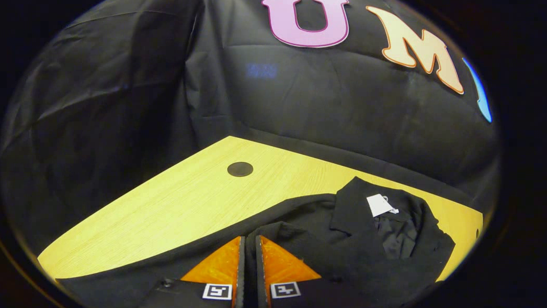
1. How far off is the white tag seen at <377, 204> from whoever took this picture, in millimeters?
245
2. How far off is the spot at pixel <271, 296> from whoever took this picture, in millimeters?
50
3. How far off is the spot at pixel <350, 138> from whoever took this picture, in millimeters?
511
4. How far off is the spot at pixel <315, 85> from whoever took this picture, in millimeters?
493
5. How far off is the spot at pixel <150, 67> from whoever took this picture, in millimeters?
483
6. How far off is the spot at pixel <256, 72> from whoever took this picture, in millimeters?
550
